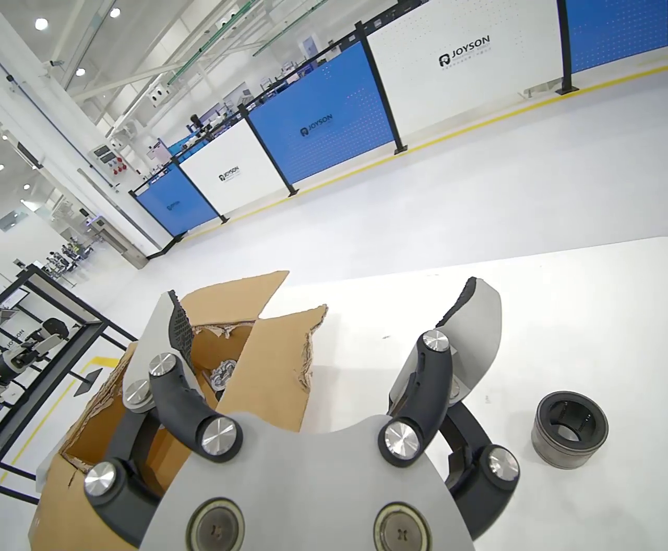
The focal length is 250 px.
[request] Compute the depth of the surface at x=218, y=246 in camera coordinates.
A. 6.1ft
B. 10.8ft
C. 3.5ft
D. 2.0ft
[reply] B.
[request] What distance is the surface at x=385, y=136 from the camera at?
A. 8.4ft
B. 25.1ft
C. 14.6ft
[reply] A.
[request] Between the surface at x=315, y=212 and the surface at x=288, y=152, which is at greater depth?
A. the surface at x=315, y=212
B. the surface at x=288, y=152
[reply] B.
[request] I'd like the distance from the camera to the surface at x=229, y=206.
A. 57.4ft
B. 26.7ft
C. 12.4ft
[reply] C.
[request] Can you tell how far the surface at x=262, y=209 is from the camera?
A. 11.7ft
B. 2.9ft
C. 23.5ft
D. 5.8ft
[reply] A.
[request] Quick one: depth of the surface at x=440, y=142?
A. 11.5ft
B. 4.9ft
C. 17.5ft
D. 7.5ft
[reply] D.
